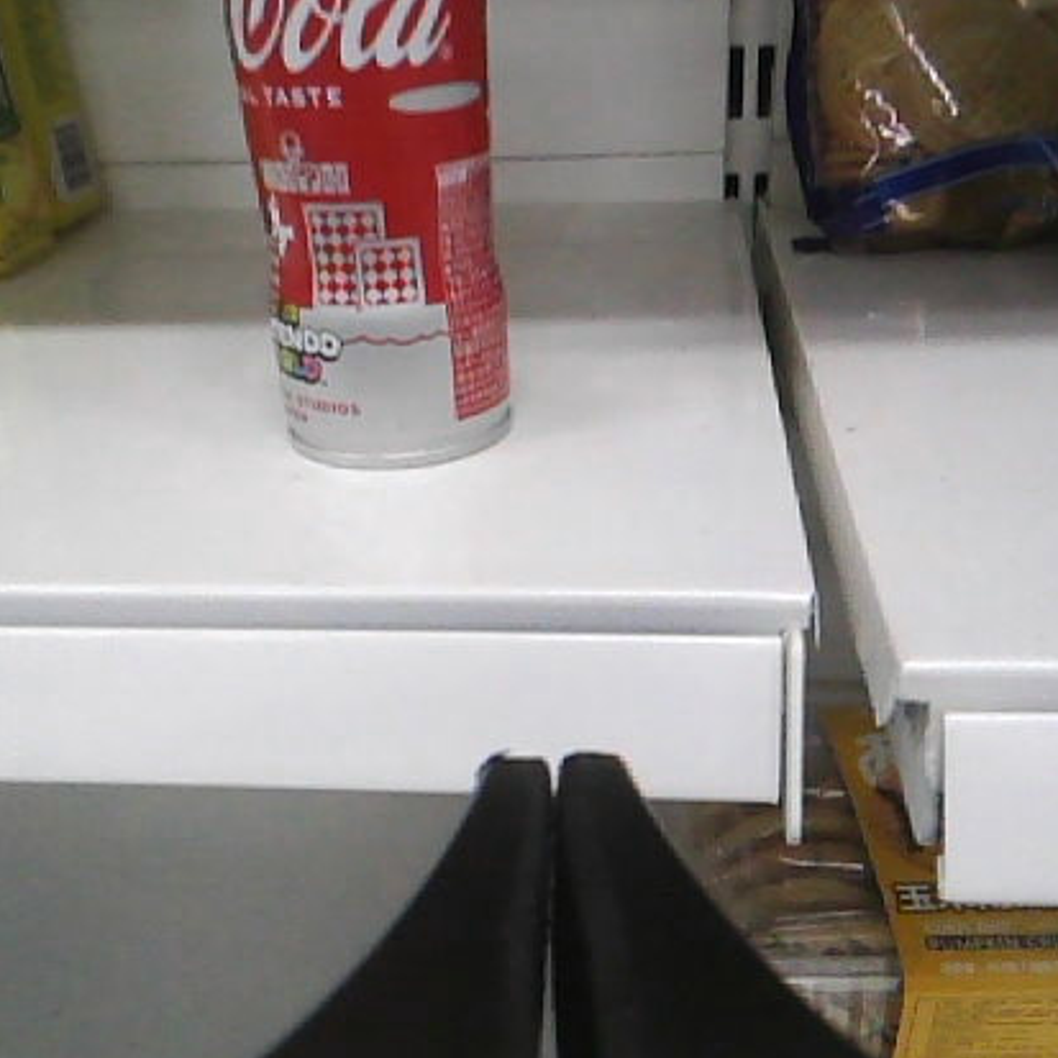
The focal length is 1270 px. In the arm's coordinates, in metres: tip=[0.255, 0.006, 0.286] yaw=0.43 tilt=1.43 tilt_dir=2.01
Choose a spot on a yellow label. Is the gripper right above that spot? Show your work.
Yellow label: at (1015, 992)
Where the gripper would land: (555, 1048)
Offset right in the picture ≈ 0.146 m
Offset up in the picture ≈ 0.196 m
Picture right, in the arm's axes = (cos(yaw), sin(yaw)) = (cos(0.43), sin(0.43)) = (0.909, 0.417)
Picture up, in the arm's axes = (-sin(yaw), cos(yaw)) = (-0.417, 0.909)
Move = offset right × picture right + offset up × picture up = 0.146 × (0.909, 0.417) + 0.196 × (-0.417, 0.909) = (0.051, 0.239) m
Goal = tip + move = (0.255, 0.006) + (0.051, 0.239) = (0.306, 0.245) m
Distance to move = √(0.051² + 0.239²) = 0.244 m
Lined up (within 0.02 m)? 0.244 ≥ 0.02, so no
